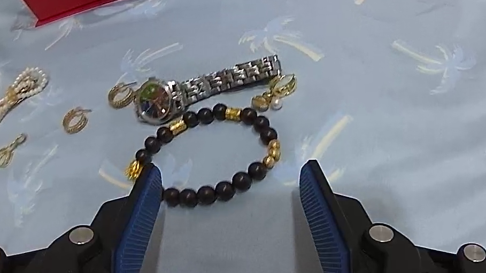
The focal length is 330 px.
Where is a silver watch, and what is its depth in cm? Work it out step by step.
Pixel: (159, 100)
Endpoints: (135, 104), (270, 80)
Size in pixels = sqrt((270 - 135)^2 + (104 - 80)^2) = 137 px
True size: about 7.6 cm
Distance from the camera = focal length * true size / size in pixels = 330 * 7.6 / 137 = 18.3 cm
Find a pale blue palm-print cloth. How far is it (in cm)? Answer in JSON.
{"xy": [474, 59], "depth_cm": 15.5}
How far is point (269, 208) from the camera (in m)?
0.131
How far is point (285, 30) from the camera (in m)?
0.207
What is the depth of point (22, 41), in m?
0.298
